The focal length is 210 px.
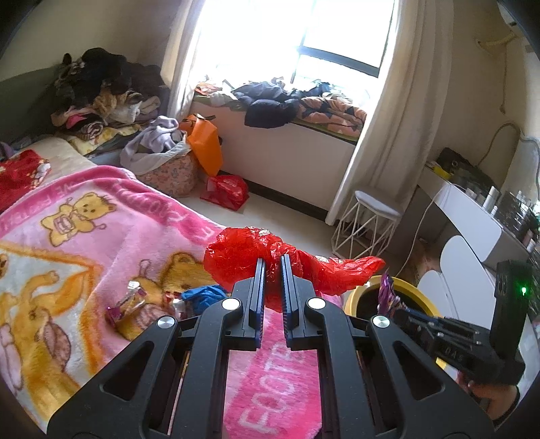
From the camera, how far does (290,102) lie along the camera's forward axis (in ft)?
4.171

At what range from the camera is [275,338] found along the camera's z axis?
26.8 cm

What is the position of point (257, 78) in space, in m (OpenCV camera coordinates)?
(-0.126, -1.339, 1.723)

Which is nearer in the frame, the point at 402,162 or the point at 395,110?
the point at 395,110

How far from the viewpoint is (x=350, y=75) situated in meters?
1.638

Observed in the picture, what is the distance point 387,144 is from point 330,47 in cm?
135.2

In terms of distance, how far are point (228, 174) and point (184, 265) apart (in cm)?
146.3

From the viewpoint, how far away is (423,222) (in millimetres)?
1223

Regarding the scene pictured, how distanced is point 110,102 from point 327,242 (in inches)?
73.62

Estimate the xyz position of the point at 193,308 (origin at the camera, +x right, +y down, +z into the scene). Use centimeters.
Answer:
(-10.7, 13.0, 25.5)

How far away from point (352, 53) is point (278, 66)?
819mm

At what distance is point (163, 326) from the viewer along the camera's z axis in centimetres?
6.0

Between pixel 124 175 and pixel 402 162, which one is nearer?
pixel 124 175

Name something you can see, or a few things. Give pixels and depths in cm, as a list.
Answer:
- crumpled red plastic bag (309, 270): 14.0 cm
- pink bear blanket (101, 242): 31.2 cm

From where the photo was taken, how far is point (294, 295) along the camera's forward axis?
0.084 meters

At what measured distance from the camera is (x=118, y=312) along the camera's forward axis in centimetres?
20.1

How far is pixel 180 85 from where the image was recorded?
135.3 centimetres

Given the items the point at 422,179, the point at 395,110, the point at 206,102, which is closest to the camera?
the point at 395,110
